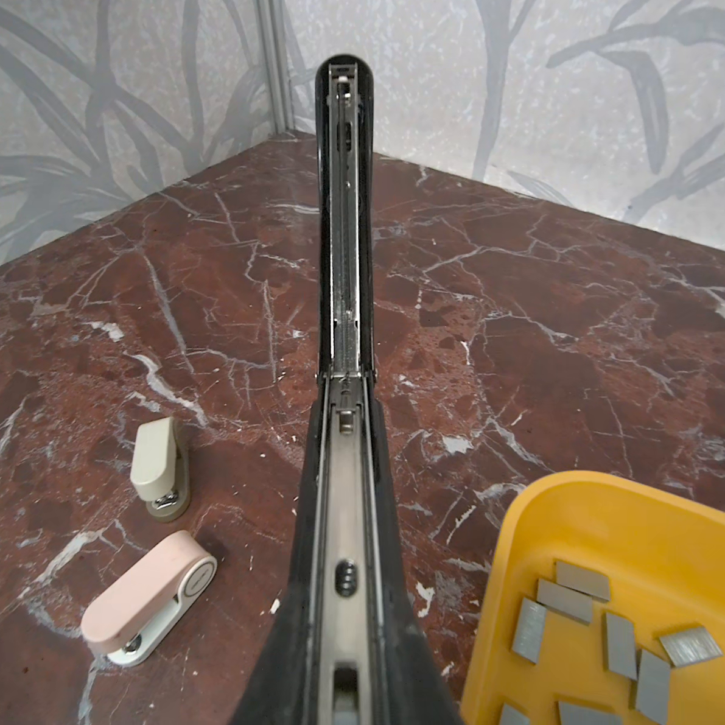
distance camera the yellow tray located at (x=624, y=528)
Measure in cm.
21.7 centimetres
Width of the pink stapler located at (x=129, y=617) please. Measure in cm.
4.1 centimetres
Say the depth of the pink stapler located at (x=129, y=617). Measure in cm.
20.4 centimetres
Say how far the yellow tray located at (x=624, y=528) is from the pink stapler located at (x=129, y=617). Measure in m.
0.258 metres
